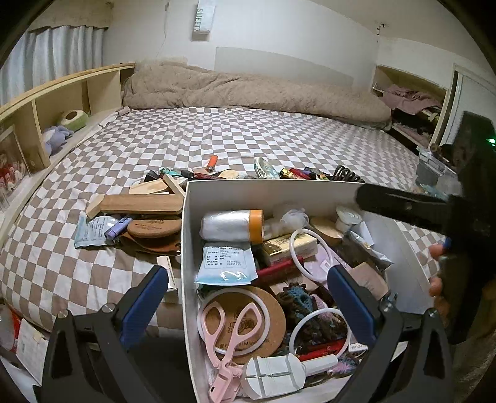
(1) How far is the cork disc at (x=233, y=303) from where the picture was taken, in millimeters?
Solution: Approx. 203 mm.
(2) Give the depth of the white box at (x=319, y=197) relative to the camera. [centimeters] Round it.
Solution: Approx. 29 cm.
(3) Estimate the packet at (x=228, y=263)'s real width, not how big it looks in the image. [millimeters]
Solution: Approx. 63 mm.
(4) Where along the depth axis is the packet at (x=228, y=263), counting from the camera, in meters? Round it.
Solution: Approx. 0.21 m.
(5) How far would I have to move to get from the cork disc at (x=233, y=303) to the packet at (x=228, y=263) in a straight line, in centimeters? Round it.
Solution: Approx. 5 cm.
